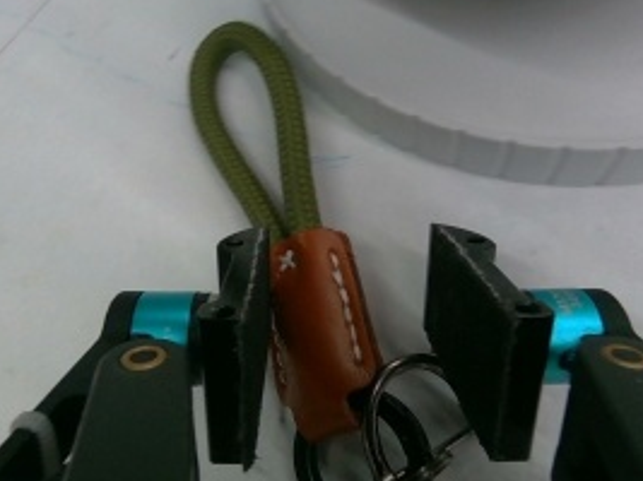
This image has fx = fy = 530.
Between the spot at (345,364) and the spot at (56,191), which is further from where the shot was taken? spot at (56,191)
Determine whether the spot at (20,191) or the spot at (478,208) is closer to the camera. spot at (478,208)
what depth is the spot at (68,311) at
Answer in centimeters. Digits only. 12.5
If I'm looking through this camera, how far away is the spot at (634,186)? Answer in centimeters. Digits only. 11.5
